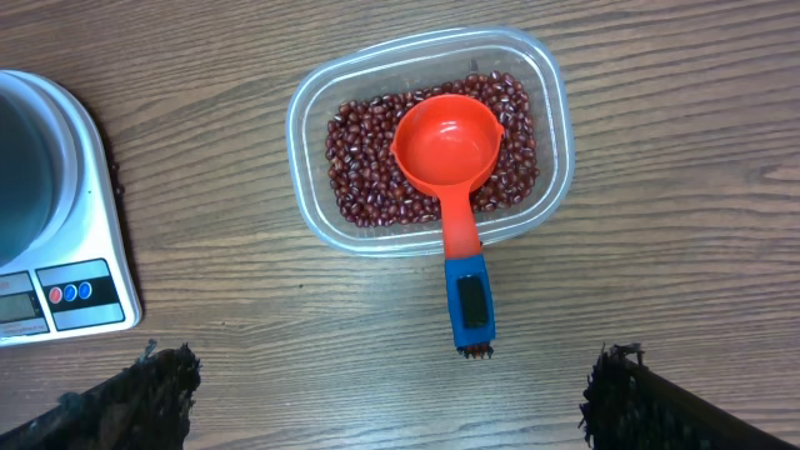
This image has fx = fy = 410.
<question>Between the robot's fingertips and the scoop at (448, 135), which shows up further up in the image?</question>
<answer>The scoop at (448, 135)</answer>
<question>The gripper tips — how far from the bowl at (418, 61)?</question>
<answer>Roughly 7.4 inches</answer>
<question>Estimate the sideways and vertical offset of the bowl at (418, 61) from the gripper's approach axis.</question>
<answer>Right by 0.4 inches and up by 2.3 inches</answer>
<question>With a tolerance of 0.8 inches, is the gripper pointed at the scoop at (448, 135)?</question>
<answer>No</answer>
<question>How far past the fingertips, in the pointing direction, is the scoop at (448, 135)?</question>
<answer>Roughly 7.7 inches</answer>
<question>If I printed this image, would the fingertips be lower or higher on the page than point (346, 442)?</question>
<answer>Higher</answer>
